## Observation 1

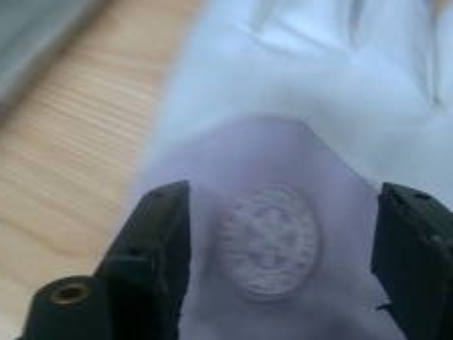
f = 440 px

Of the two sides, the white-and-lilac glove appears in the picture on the right.
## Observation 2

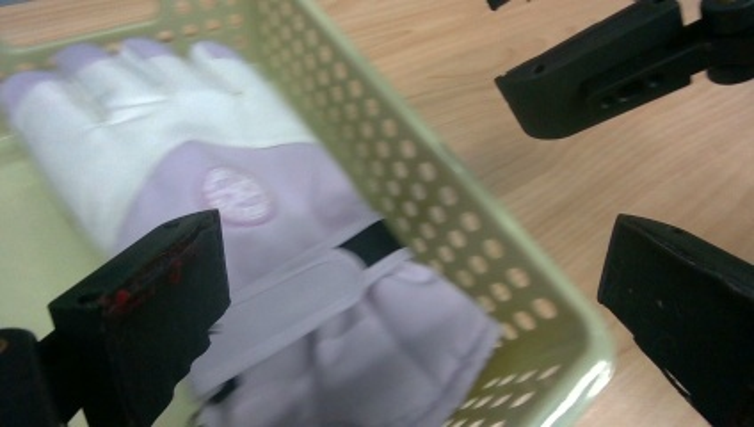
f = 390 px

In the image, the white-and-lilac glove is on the left.
